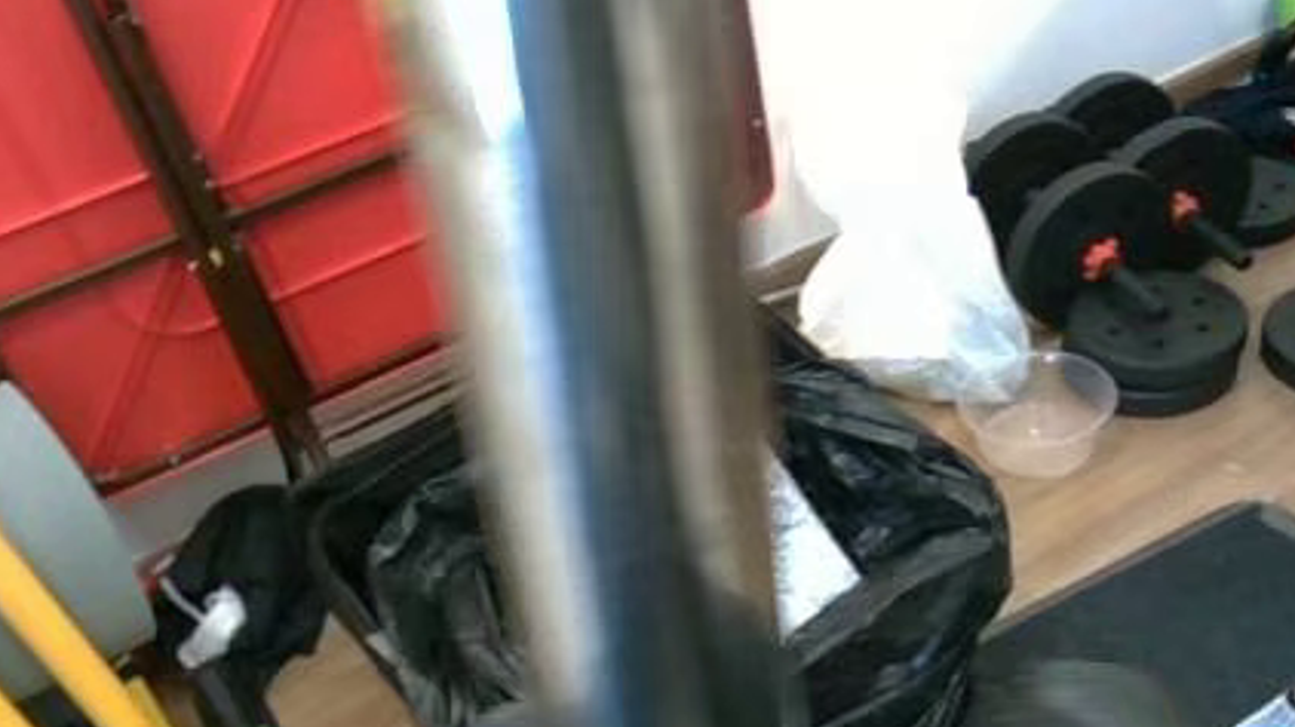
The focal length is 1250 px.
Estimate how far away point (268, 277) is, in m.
1.169
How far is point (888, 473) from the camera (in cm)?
101.9
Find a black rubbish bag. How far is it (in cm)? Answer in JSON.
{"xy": [909, 510], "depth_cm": 101.0}
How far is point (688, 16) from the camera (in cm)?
7.7
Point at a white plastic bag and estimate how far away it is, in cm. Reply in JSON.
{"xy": [909, 299], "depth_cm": 134.5}
